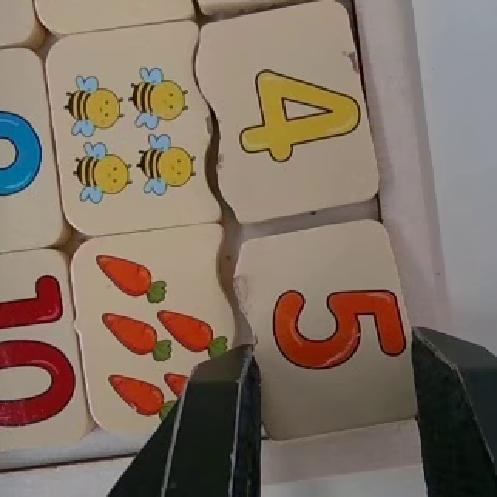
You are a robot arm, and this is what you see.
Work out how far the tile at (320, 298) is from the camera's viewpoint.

10.2 centimeters or so.

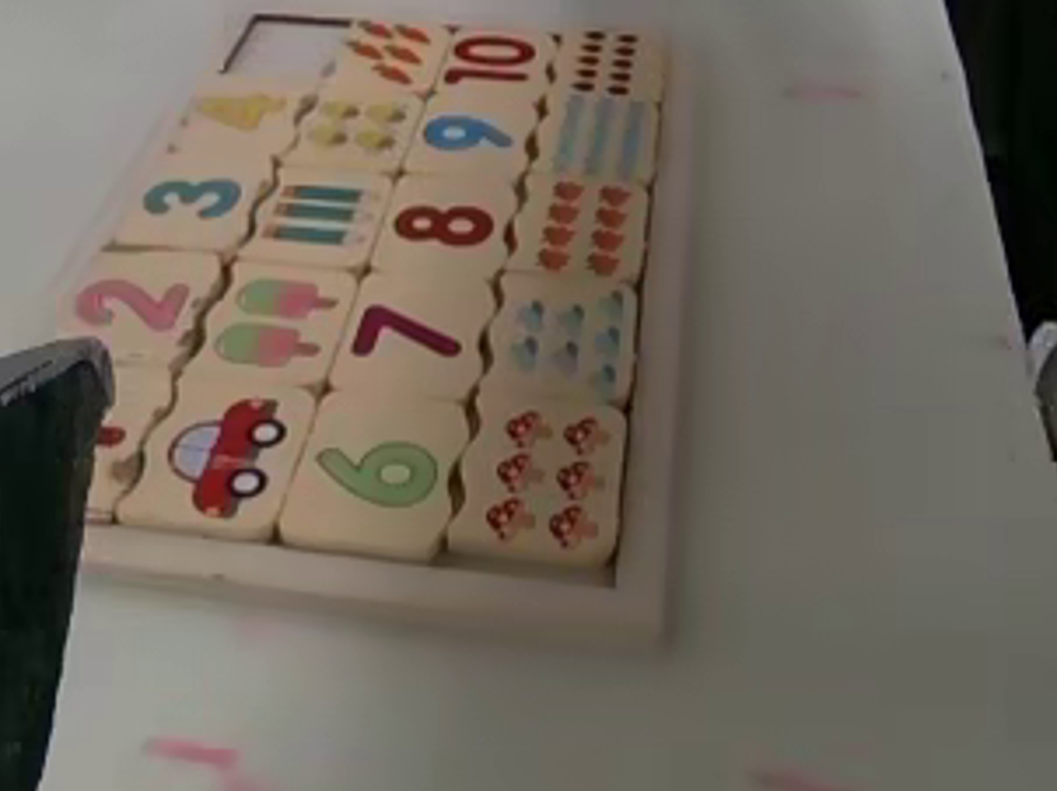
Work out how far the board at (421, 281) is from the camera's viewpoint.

28.3 centimeters or so.

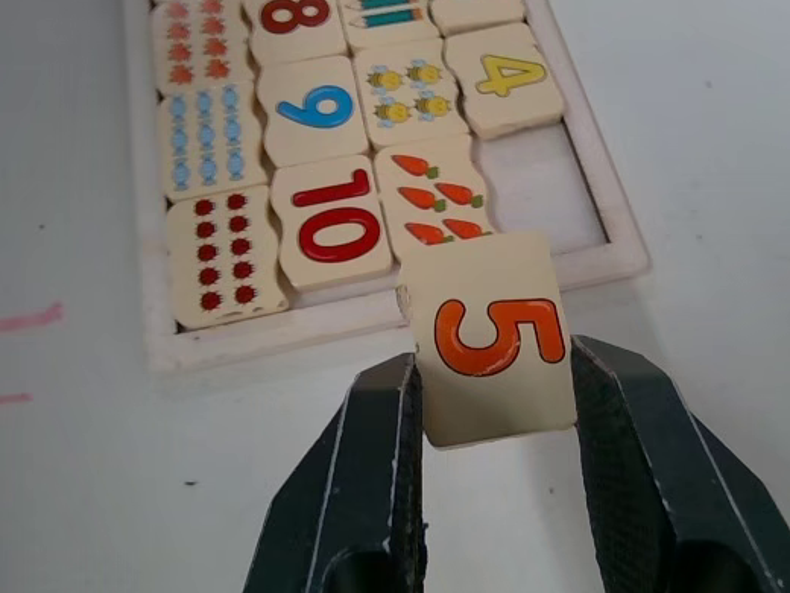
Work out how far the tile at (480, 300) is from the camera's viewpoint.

10.2 centimeters or so.

